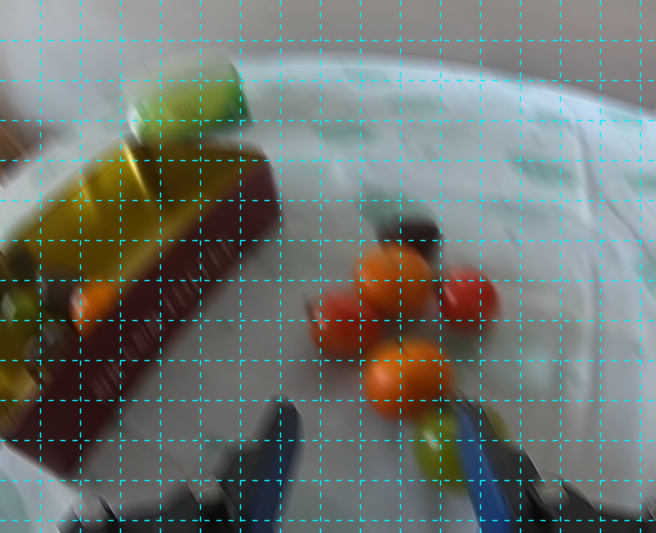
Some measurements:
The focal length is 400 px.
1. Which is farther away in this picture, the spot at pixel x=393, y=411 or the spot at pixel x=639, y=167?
the spot at pixel x=639, y=167
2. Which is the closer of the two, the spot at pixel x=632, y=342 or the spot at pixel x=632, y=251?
the spot at pixel x=632, y=342
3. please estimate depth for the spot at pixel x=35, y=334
22.1 centimetres
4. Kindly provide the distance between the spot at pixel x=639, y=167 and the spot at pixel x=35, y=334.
53.7 centimetres
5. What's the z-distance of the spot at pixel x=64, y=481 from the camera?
16.0 centimetres
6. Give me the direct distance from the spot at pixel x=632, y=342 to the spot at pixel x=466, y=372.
10.3 centimetres
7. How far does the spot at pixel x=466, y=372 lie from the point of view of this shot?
18.2 centimetres
